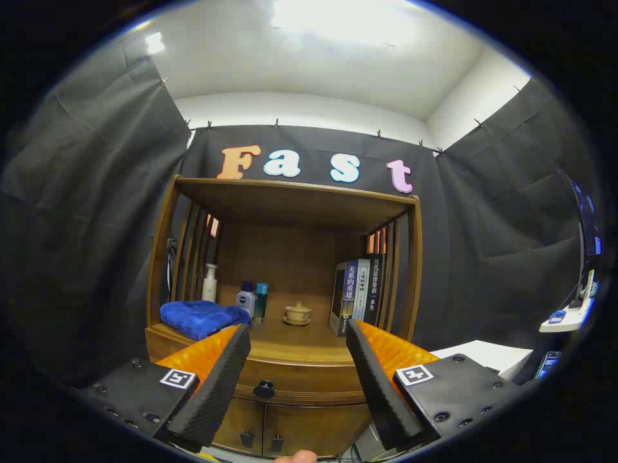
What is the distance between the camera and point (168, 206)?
0.399 metres

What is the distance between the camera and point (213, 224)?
0.675 metres

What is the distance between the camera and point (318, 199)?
0.463 metres

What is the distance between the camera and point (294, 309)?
0.592 metres

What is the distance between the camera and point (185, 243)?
0.514 metres

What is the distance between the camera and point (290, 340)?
0.443 metres

